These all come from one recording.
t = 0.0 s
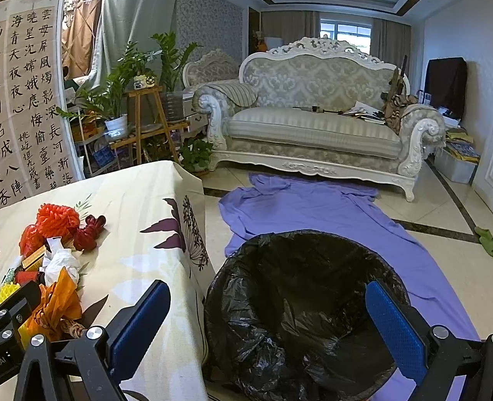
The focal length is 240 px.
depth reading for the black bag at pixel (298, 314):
1.3 ft
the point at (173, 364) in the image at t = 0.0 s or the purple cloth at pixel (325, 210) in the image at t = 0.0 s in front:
the point at (173, 364) in the image at t = 0.0 s
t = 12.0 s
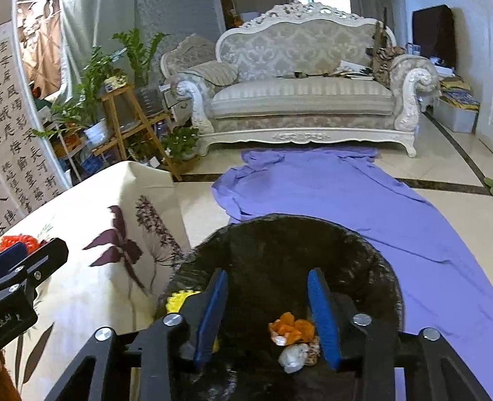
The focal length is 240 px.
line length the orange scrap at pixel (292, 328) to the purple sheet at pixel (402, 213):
3.2 ft
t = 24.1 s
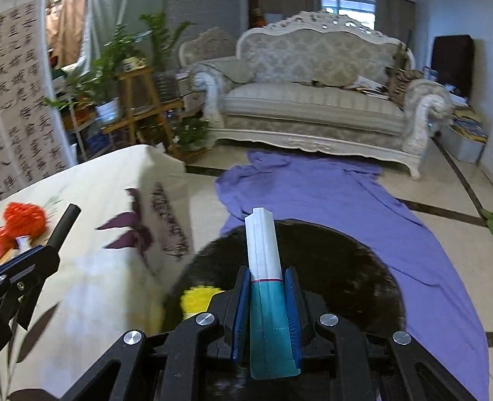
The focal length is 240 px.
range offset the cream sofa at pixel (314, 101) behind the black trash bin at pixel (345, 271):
3.6 ft
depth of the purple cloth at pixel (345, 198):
4.1 ft
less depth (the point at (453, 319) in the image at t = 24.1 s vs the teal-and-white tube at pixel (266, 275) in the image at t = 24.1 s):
the teal-and-white tube at pixel (266, 275) in the image at t = 24.1 s
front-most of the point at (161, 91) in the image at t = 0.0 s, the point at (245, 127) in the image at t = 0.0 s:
the point at (161, 91) in the image at t = 0.0 s
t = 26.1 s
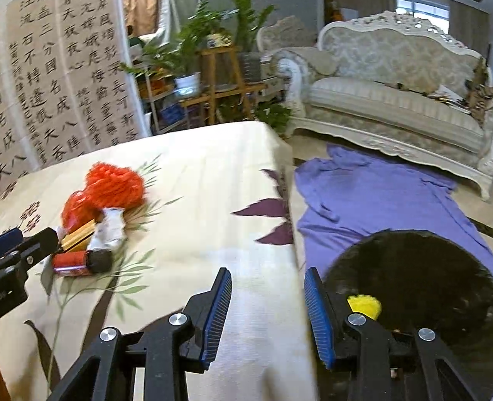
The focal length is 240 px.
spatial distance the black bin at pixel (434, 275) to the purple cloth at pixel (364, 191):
3.4 ft
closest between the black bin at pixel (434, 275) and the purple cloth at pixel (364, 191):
the black bin
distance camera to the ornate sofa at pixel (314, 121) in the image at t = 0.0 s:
5.0 ft
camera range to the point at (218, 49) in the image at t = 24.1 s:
10.5 ft
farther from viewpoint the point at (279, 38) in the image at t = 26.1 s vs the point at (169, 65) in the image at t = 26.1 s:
the point at (279, 38) in the image at t = 26.1 s
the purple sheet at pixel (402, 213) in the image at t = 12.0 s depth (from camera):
3.2 ft
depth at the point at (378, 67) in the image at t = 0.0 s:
5.7 ft
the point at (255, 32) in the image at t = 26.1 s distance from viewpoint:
4.1 ft
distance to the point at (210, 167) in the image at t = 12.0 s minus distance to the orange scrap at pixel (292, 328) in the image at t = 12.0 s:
4.6 ft
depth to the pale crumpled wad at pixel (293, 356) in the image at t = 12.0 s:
0.9 ft
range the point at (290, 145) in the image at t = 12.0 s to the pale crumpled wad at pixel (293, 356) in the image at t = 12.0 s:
5.2 ft
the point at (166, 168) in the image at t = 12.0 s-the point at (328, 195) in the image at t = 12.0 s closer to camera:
the point at (328, 195) in the image at t = 12.0 s
